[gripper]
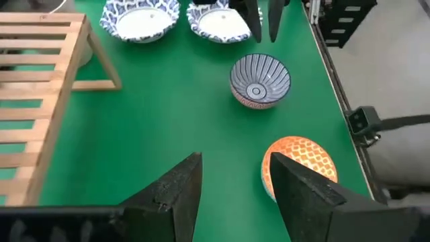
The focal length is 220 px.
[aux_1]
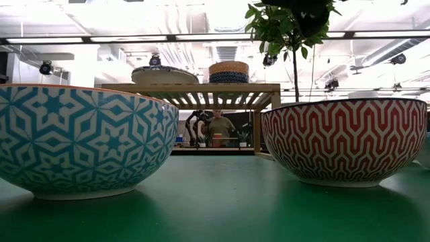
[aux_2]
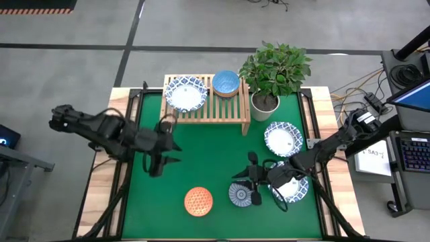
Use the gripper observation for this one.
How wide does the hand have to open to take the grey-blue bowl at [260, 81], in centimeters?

about 12 cm

